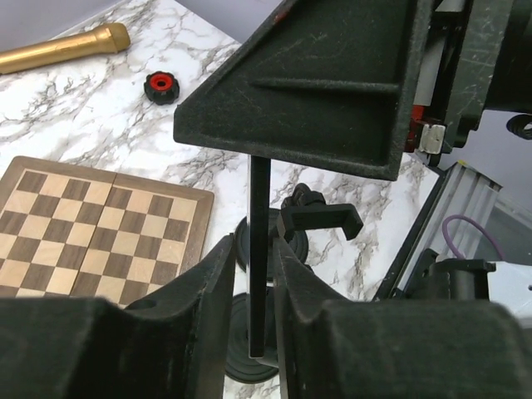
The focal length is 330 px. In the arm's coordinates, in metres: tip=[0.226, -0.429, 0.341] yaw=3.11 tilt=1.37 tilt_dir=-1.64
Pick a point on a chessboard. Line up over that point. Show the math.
Chessboard: pixel (86, 232)
Going straight down, the gripper lands at: (254, 244)
Error right in the image ≈ -0.188 m
Error up in the image ≈ 0.114 m
Image right, in the arm's axes = (cos(yaw), sin(yaw)) = (cos(3.11), sin(3.11)) = (-1.000, 0.032)
Image up, in the arm's axes = (-sin(yaw), cos(yaw)) = (-0.032, -1.000)
Move = error right × image right + error up × image up = -0.188 × (-1.000, 0.032) + 0.114 × (-0.032, -1.000) = (0.184, -0.120) m
Goal = tip + move = (0.226, -0.429) + (0.184, -0.120) = (0.410, -0.549) m
Length of the move = √(0.184² + (-0.120)²) = 0.220 m
Lined up to begin with (within 0.02 m)? 0.220 ≥ 0.02, so no
